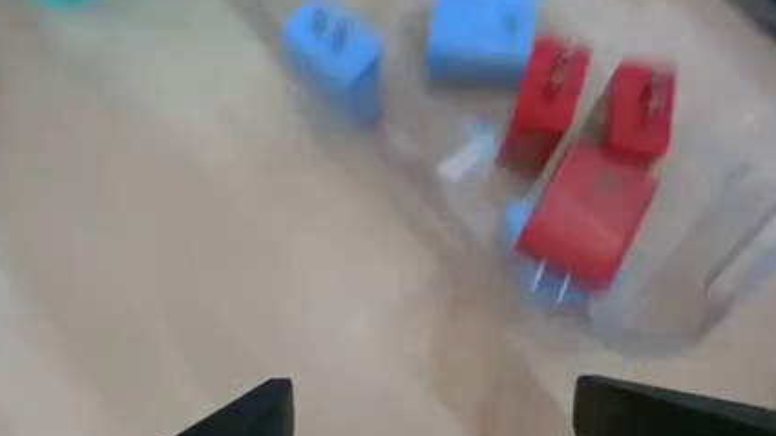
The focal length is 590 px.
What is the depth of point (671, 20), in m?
0.349
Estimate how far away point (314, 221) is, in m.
0.330
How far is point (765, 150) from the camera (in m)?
0.332
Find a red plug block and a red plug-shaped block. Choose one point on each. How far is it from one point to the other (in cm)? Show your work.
Red plug block: at (641, 88), depth ≈ 27.6 cm
Red plug-shaped block: at (577, 234), depth ≈ 26.6 cm
Gap in the image plane ≈ 7.7 cm
Depth gap = 27.6 − 26.6 = 1.0 cm
Total distance = √(gap in the image plane² + depth gap²) = √(7.7² + 1.0²) = 7.8 cm
